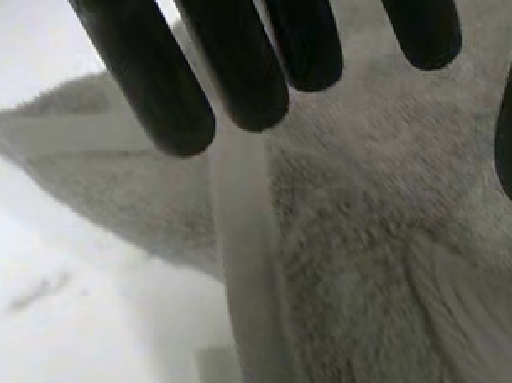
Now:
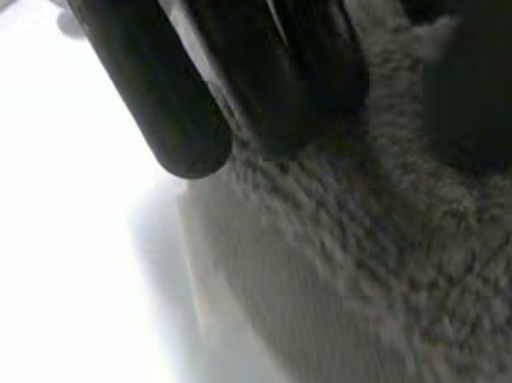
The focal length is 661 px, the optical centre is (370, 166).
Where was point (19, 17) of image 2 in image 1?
out of view
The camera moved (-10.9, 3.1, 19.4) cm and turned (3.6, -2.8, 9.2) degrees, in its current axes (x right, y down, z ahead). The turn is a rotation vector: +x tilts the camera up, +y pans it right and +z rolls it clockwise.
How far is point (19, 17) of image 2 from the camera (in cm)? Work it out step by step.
In image 1: out of view, so can't triangulate
Estimated depth: about 47.2 cm
